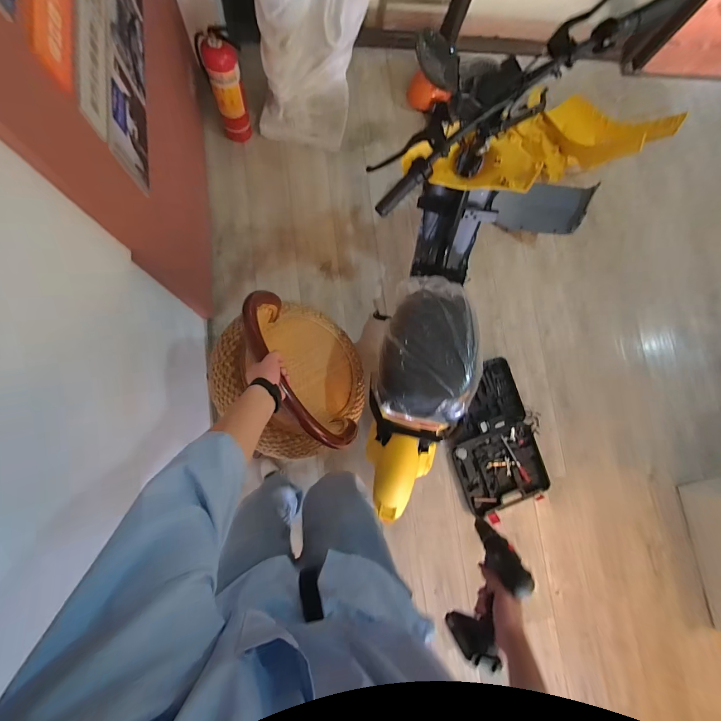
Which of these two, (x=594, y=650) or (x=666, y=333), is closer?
(x=594, y=650)

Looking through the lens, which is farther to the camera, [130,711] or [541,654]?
[541,654]

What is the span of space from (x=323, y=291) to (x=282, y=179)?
0.570 meters

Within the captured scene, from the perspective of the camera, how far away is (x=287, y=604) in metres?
0.532

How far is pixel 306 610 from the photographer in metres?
0.495

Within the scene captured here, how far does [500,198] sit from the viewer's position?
172.8cm

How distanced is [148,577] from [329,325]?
34.53 inches

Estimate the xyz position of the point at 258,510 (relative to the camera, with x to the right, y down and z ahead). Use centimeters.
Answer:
(-27.8, 40.7, 89.9)

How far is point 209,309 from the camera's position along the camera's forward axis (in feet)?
4.713

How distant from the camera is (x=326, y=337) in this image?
1079mm

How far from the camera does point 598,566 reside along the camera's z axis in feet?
5.224

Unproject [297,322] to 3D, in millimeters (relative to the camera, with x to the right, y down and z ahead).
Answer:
(-198, -120, 1036)

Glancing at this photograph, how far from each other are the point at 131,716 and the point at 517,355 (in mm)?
1806

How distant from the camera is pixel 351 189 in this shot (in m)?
1.626

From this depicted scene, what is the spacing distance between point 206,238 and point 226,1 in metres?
1.111

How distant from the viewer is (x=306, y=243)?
1.582 m

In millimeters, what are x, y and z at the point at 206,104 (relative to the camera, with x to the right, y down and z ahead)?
(-693, -1156, 1494)

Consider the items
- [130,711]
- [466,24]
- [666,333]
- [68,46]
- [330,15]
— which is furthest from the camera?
[666,333]

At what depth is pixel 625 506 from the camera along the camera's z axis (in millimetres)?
1643

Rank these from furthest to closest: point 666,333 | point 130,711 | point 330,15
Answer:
1. point 666,333
2. point 330,15
3. point 130,711

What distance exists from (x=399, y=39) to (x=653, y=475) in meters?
2.665

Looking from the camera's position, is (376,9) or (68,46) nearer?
(68,46)

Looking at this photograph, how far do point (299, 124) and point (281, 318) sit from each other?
1157mm
